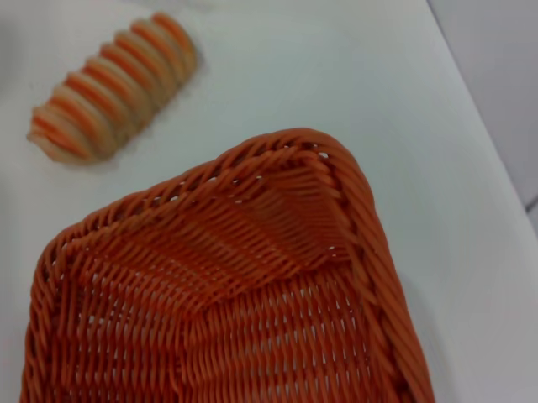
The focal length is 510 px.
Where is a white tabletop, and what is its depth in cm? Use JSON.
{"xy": [353, 93], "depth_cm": 42.0}
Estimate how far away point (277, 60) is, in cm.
43.2
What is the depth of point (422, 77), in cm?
42.9
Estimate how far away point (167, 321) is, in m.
0.33
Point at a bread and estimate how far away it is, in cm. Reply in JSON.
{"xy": [113, 88], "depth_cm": 36.6}
